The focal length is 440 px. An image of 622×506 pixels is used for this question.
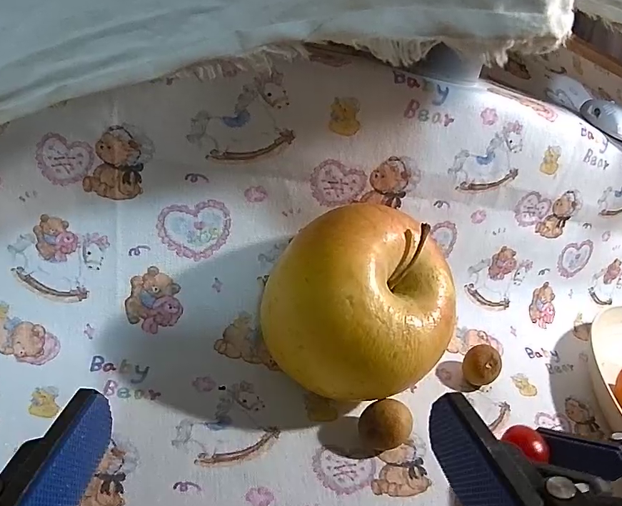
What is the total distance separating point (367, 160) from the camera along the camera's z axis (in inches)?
8.25

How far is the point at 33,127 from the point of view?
0.162 m

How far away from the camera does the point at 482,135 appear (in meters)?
0.212

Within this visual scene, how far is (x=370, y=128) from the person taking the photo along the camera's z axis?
0.200 meters

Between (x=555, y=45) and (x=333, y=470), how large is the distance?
17.5 cm

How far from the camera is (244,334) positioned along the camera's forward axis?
0.224 m

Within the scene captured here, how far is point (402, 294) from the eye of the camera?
184 millimetres

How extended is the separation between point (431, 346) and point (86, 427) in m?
0.135

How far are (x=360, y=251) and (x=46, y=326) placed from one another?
0.162m

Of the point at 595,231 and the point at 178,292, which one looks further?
the point at 595,231

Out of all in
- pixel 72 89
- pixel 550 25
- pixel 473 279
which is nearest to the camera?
pixel 550 25

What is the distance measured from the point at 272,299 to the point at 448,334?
0.079 meters

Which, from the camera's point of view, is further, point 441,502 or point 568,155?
point 568,155

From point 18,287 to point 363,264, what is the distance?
17.1 cm

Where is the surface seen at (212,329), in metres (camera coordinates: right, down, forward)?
(-0.051, 0.039, 0.221)

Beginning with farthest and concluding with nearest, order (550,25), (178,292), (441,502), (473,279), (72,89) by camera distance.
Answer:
(473,279), (178,292), (441,502), (72,89), (550,25)

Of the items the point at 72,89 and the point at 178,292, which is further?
the point at 178,292

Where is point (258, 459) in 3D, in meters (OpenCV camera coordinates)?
(-0.021, 0.087, 0.170)

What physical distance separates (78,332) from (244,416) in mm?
96

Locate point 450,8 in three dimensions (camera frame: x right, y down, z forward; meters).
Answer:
(0.031, -0.052, 0.081)

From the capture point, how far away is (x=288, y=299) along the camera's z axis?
6.92 inches

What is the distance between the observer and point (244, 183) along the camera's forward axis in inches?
8.05

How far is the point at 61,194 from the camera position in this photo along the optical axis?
0.593ft
